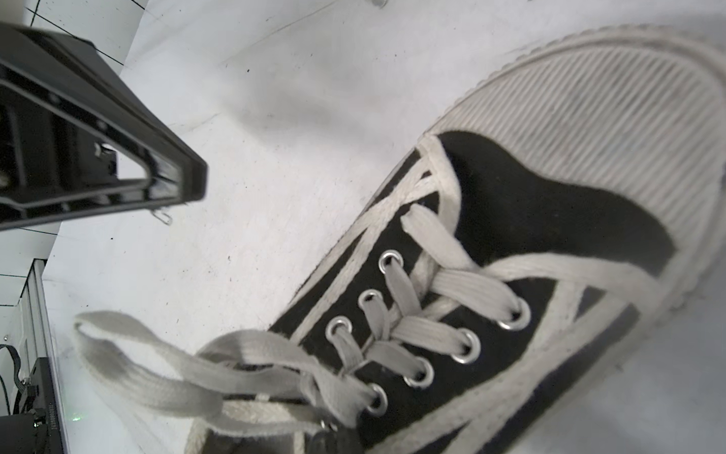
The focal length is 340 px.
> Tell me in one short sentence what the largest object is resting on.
The sneaker is on a white surface.
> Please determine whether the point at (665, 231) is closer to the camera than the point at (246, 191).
Yes.
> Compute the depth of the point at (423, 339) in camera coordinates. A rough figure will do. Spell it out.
Nine centimetres.
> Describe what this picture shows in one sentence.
A black canvas sneaker with white laces and a pale ribbed toe cap lies on a white surface, with a black gripper part at the upper left.
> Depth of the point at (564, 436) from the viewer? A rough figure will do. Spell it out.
Twelve centimetres.
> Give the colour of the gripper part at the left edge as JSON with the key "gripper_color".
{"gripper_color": "black"}
